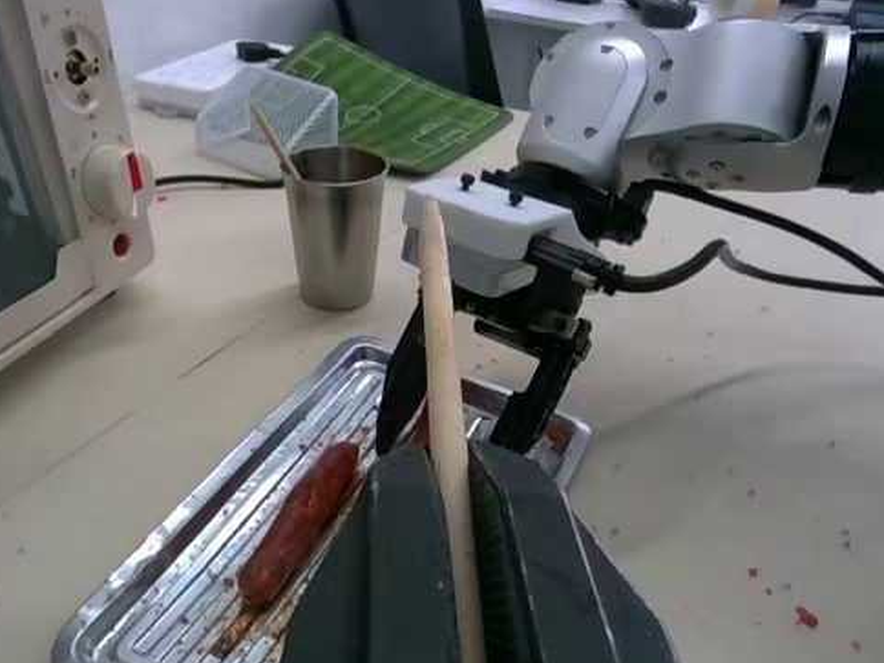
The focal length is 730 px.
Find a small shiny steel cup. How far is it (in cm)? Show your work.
Position in the image: (336, 201)
Endpoints: (291, 228), (378, 228)
Apparent size = 378 - 291 = 87 px
True size ~ 5.1 cm
Distance = focal length * true size / apparent size = 730 * 5.1 / 87 = 42.8 cm
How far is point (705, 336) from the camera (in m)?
0.43
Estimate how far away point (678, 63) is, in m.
0.27
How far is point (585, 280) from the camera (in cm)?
27.4
